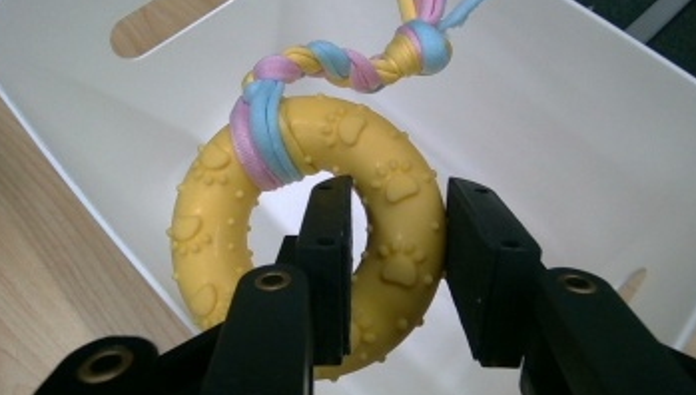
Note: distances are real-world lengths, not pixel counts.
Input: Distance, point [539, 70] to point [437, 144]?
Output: 9.8 cm
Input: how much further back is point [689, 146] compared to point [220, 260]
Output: 6.5 cm
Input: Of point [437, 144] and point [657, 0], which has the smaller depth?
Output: point [437, 144]
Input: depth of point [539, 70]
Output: 20.2 cm
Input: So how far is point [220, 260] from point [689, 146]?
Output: 17.8 cm
